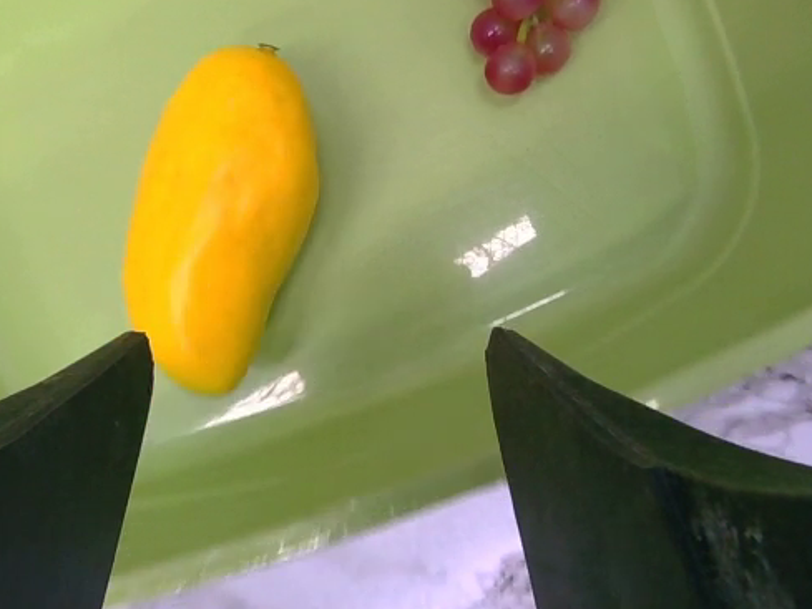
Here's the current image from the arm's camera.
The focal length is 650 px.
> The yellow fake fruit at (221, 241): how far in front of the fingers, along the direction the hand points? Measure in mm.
Approx. 60 millimeters.
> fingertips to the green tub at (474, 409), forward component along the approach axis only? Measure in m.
Approx. 0.019 meters.
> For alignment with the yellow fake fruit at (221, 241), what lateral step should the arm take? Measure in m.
Left 0.033 meters.
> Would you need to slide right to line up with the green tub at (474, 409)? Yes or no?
Yes.
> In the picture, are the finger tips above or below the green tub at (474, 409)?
Above.
